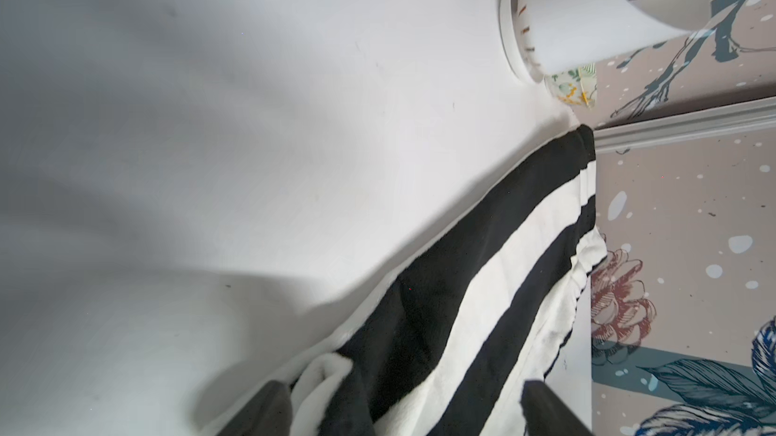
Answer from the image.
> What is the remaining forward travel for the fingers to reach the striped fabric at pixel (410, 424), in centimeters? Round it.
5
